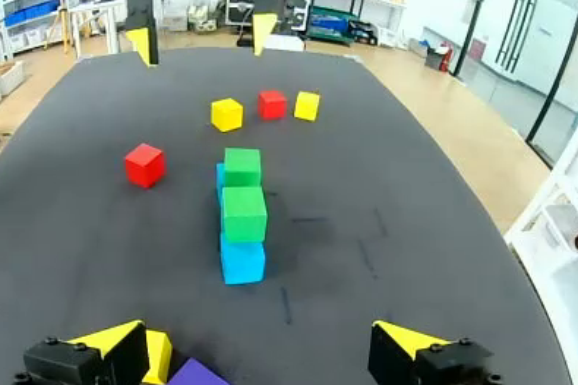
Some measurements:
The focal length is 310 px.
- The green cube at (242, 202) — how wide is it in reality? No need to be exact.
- 3 cm
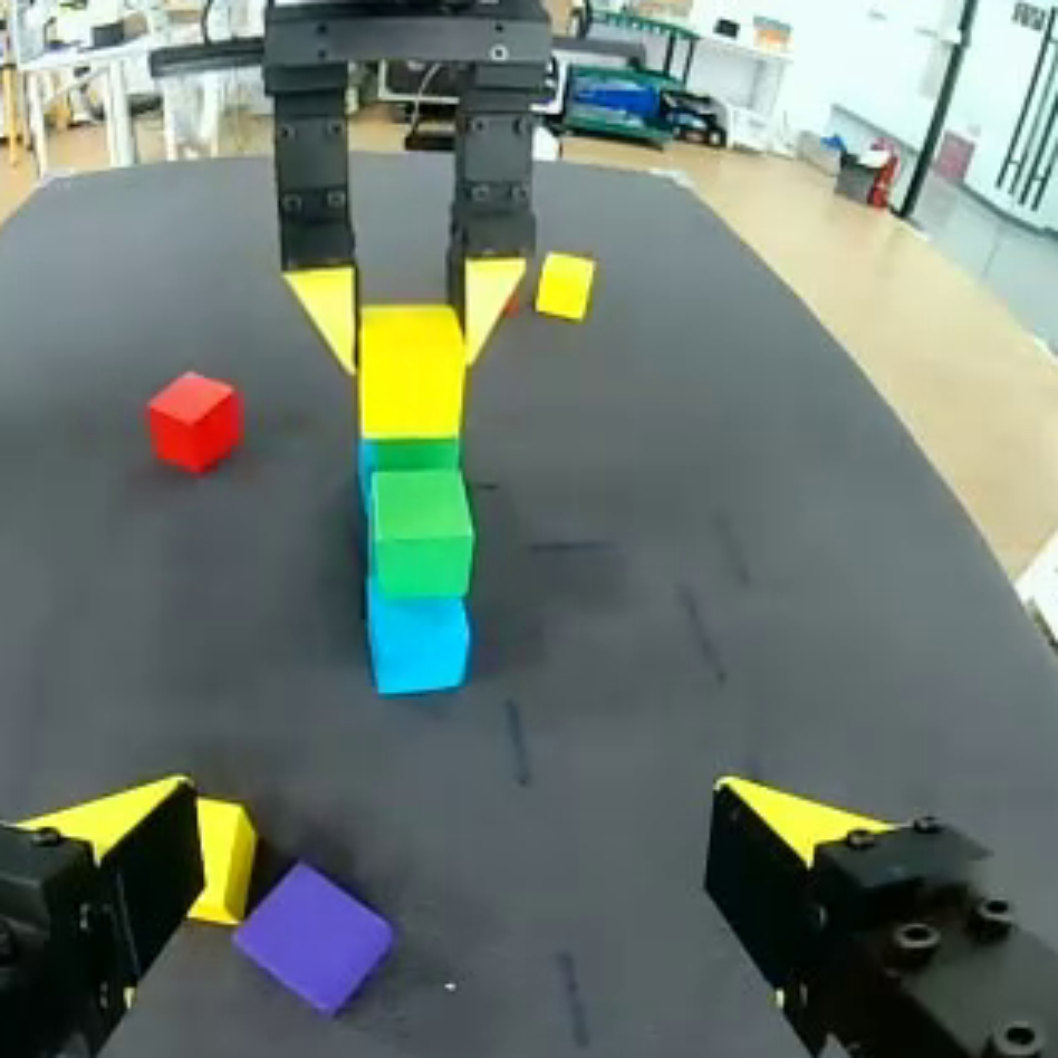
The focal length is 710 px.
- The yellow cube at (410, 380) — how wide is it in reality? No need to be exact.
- 3 cm
